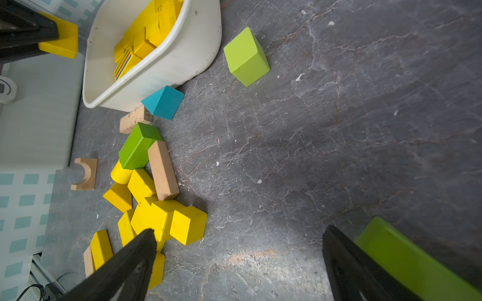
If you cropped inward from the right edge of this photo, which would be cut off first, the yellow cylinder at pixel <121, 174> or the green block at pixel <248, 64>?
the green block
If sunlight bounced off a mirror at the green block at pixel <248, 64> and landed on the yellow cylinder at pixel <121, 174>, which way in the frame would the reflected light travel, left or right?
left
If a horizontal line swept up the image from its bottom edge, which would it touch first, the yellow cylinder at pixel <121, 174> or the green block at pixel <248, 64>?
the yellow cylinder
